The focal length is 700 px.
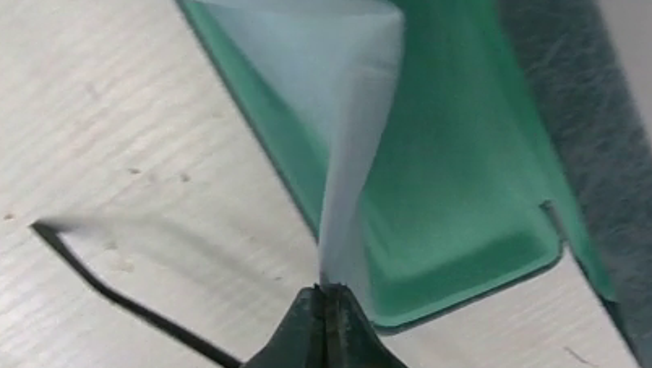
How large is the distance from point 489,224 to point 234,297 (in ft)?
0.29

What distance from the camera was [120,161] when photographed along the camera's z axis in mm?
225

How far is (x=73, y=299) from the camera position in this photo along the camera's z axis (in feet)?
0.80

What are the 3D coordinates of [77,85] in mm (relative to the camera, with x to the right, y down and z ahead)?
(-78, -31, 218)

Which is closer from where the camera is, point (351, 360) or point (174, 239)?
point (351, 360)

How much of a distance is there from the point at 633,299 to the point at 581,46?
5.2 cm

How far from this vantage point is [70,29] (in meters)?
0.21

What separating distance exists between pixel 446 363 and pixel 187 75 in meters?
0.13

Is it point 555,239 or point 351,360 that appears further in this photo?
point 555,239

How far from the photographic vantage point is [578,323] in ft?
0.76

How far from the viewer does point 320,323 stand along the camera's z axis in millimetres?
116

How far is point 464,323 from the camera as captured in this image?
23.6cm

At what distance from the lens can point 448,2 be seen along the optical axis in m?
0.20

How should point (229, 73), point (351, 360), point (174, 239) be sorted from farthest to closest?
point (174, 239) → point (229, 73) → point (351, 360)

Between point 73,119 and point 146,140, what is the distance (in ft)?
0.08

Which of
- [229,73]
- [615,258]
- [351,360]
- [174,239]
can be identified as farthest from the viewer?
[174,239]

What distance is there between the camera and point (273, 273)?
0.23 meters

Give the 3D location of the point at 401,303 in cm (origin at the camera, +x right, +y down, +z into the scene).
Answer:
(2.5, 4.0, 23.2)

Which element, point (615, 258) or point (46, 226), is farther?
point (46, 226)

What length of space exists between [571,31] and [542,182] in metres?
0.10

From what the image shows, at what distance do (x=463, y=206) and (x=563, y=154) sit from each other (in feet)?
0.30

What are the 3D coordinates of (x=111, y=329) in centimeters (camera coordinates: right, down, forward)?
(-7.7, 5.2, 24.6)

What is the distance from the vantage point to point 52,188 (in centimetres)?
23.0
